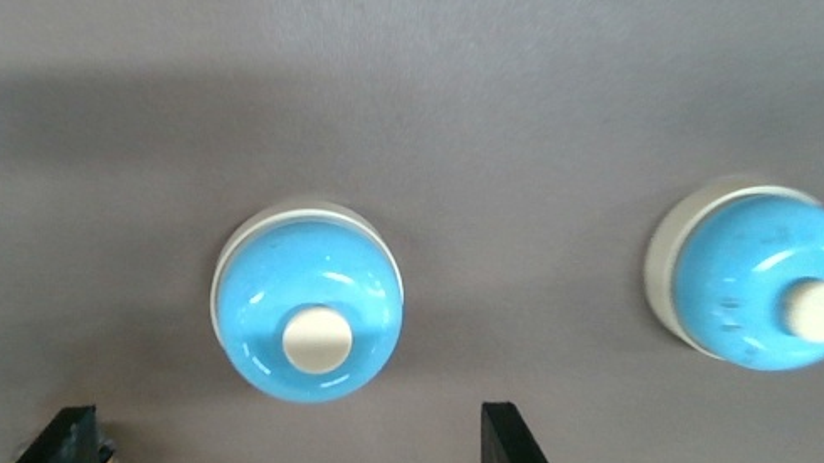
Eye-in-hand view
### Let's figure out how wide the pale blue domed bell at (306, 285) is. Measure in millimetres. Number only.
58

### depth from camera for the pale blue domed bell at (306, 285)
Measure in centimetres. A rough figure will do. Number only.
19

